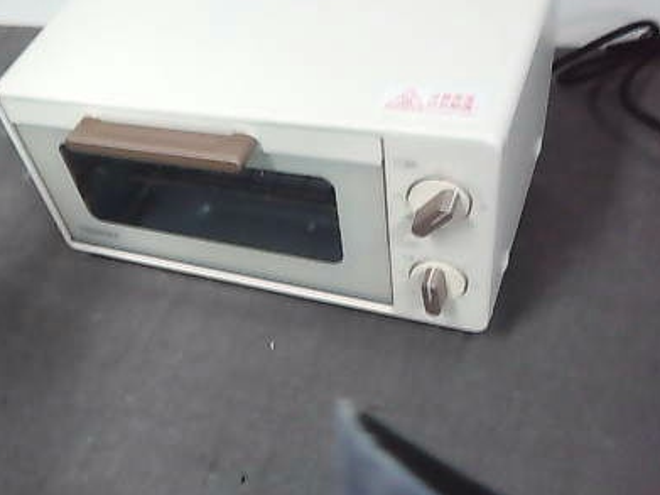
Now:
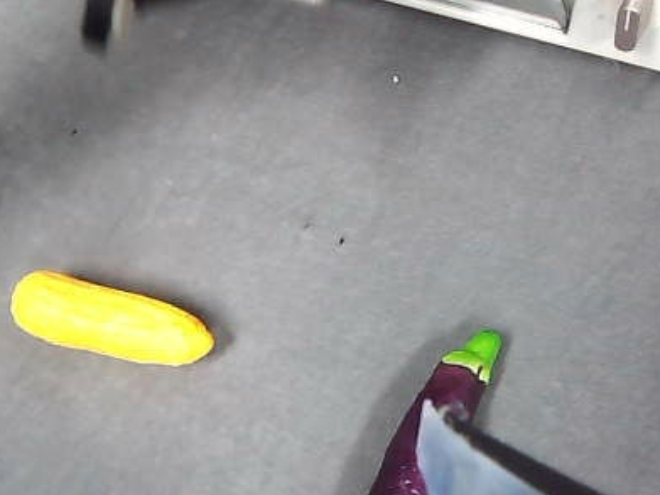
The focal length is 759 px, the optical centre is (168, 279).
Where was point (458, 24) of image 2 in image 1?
[312, 303]
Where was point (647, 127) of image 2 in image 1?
[467, 372]
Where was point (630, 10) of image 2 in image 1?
[429, 287]
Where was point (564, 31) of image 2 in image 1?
[390, 303]
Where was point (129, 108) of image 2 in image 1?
[52, 379]
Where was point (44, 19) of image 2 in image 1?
out of view
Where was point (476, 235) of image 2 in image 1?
hidden
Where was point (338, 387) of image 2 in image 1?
out of view
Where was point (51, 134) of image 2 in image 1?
out of view
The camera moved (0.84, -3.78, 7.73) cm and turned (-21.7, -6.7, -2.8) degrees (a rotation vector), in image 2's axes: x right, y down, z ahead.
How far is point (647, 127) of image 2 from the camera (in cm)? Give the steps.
Same point in image 1: (467, 372)
Lens distortion: small
With the camera's turn undone = (467, 372) rotated by (21.7, 6.7, 2.8) degrees = (586, 95)
Disparity in x = 586 - 647 = -61 px
Pixels from centre = 586 - 168 = 418 px
Depth = (focal length * move right - pixels from centre * move ahead) / disparity = (759 * 0.84 - 418 * 7.73) / (-61) = (637.56 - 3231.14) / (-61) = -2593.58 / (-61) = 42.5 cm
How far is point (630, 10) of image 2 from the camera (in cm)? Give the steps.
Same point in image 1: (429, 287)
Lens distortion: small
With the camera's turn undone = (429, 287) rotated by (21.7, 6.7, 2.8) degrees = (563, -4)
Disparity in x = 563 - 630 = -67 px
Pixels from centre = 563 - 168 = 395 px
Depth = (focal length * move right - pixels from centre * move ahead) / disparity = (759 * 0.84 - 395 * 7.73) / (-67) = (637.56 - 3053.35) / (-67) = -2415.79 / (-67) = 36.1 cm
